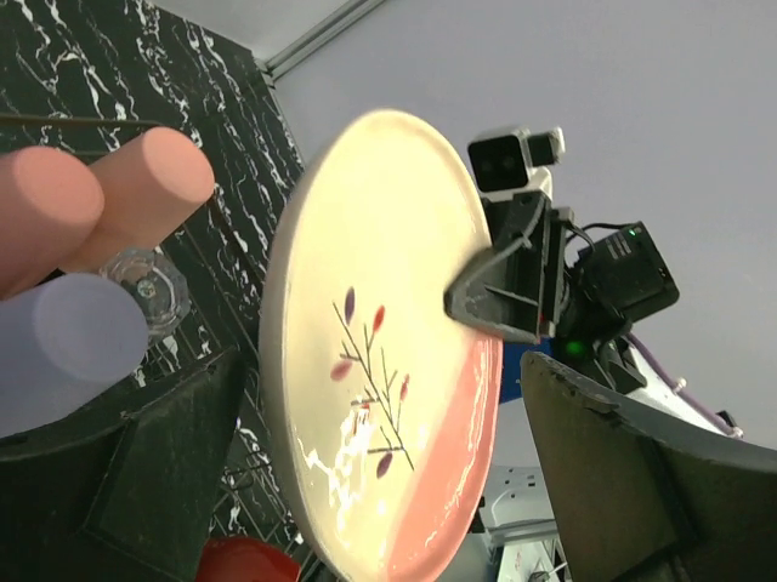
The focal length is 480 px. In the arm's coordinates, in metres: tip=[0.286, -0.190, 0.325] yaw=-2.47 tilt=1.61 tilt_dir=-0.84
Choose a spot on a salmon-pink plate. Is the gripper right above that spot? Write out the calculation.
Salmon-pink plate: at (381, 388)
Spot straight below the gripper: (318, 382)
Error right in the image ~ 0.041 m
Error up in the image ~ 0.021 m
Image right, in the arm's axes = (cos(yaw), sin(yaw)) = (cos(-2.47), sin(-2.47)) = (-0.783, -0.622)
Image up, in the arm's axes = (-sin(yaw), cos(yaw)) = (0.622, -0.783)
Move = error right * image right + error up * image up = 0.041 * (-0.783, -0.622) + 0.021 * (0.622, -0.783) = (-0.019, -0.042) m
Target = tip + move = (0.286, -0.190) + (-0.019, -0.042) = (0.267, -0.232) m
Length of the move = sqrt((-0.019)**2 + (-0.042)**2) = 0.046 m
Lined up (within 0.02 m)? 0.046 >= 0.02, so no
